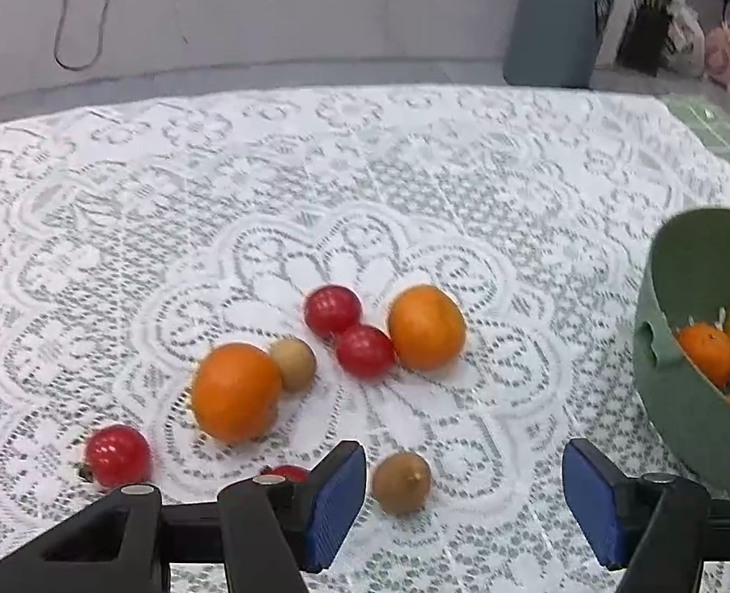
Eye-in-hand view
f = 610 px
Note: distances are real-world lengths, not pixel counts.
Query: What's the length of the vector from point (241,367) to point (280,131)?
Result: Around 0.285m.
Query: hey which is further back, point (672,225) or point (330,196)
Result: Point (330,196).
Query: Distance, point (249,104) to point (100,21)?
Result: Around 1.100m.
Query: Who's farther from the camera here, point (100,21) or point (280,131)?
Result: Point (100,21).
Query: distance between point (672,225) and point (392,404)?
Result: Around 0.186m.
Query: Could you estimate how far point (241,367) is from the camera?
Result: Around 0.270m.
